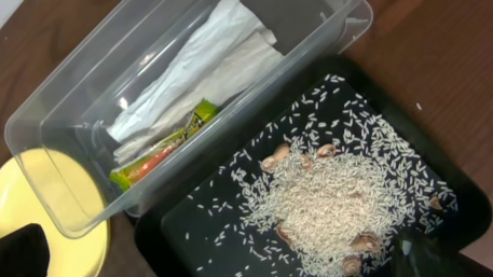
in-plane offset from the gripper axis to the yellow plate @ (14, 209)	0.260 meters left; 0.208 meters down
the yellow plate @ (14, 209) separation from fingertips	0.441 meters
